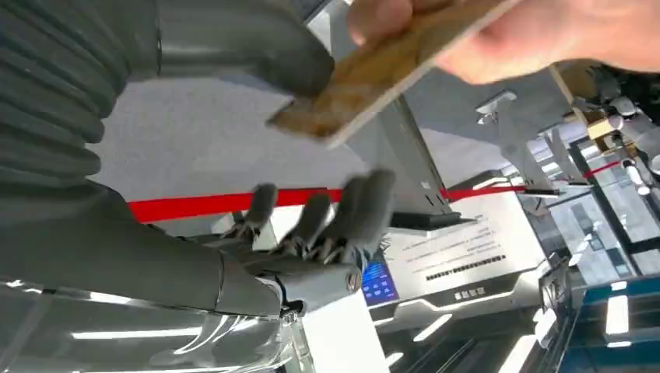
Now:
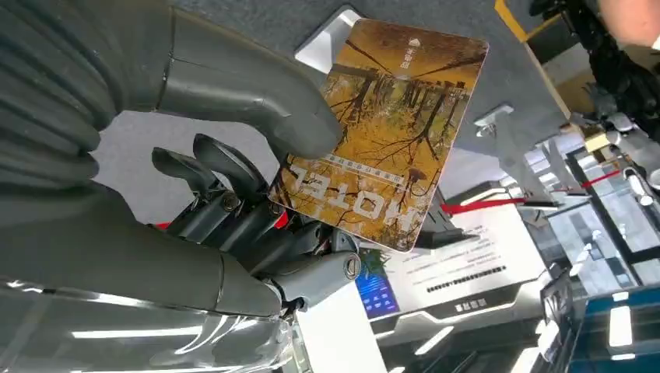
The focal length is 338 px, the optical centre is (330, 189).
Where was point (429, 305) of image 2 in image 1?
[428, 293]
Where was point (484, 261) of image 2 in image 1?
[484, 250]
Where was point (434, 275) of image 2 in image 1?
[434, 263]
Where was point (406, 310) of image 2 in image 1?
[405, 298]
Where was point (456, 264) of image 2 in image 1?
[455, 253]
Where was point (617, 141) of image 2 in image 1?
[620, 126]
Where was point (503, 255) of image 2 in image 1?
[502, 244]
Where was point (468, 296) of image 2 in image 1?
[467, 284]
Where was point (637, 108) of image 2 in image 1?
[641, 92]
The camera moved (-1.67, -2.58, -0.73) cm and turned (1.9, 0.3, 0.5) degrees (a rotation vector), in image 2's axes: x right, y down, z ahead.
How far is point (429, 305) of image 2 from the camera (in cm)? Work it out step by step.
In image 1: (428, 293)
Lens distortion: small
Without the rotation = (428, 293) rotated by (-1.9, -0.3, -0.5) degrees = (428, 304)
Shift in x = 428 − 429 = -1 px, too small to triangulate
Depth by eye ≈ 767.2 cm
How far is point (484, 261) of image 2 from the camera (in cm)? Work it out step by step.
In image 1: (484, 250)
Lens distortion: small
Without the rotation = (484, 250) rotated by (-1.9, -0.3, -0.5) degrees = (483, 260)
Shift in x = 483 − 484 = -1 px, too small to triangulate
Depth by eye ≈ 695.9 cm
